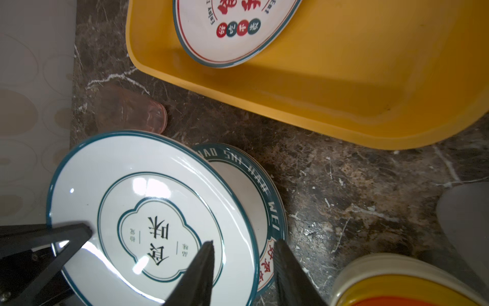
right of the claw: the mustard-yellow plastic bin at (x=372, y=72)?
yep
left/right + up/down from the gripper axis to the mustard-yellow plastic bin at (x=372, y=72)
13.1 cm right, 7.6 cm up
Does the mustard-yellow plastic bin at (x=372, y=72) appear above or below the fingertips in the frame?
above
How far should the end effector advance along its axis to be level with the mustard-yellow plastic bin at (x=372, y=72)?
12.4 cm
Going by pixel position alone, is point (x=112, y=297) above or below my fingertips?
below
